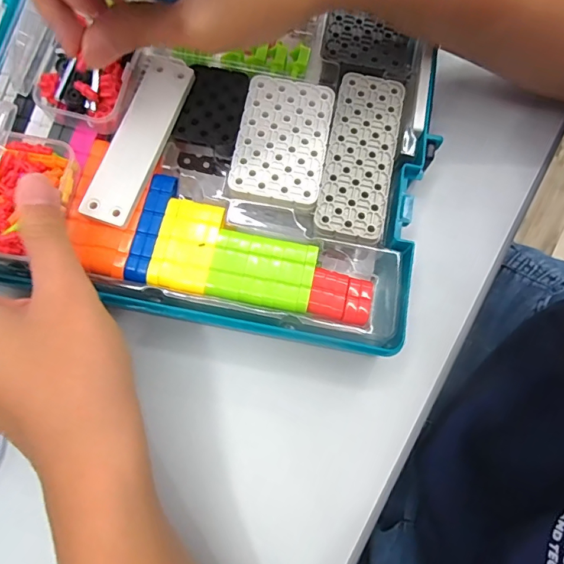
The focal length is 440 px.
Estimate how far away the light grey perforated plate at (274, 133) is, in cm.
25.0
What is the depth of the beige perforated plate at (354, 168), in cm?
24.9
